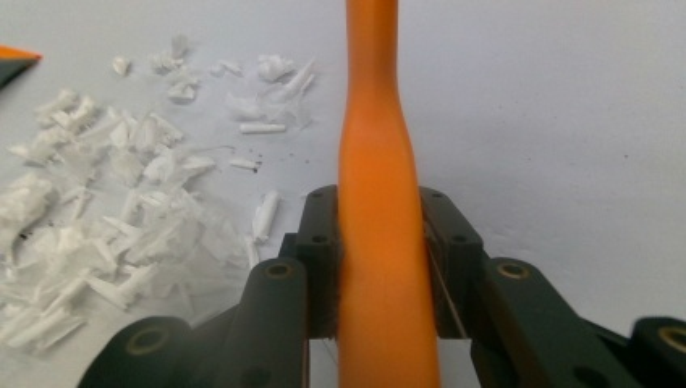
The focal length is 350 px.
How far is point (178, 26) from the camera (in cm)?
27.5
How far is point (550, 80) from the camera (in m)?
0.206
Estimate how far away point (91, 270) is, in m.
0.163
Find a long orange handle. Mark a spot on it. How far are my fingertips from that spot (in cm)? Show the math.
Where the fingertips would meet: pixel (370, 214), depth ≈ 11.2 cm
Long orange handle: pixel (387, 332), depth ≈ 7.2 cm
Forward = object depth - fingertip depth = 7.2 - 11.2 = -4.0 cm
Right of the fingertips ≈ 0.0 cm
Down from the fingertips ≈ 2.2 cm
Total distance = √(forward² + right² + down²) = √((-4.0)² + 0.0² + 2.2²) = 4.6 cm
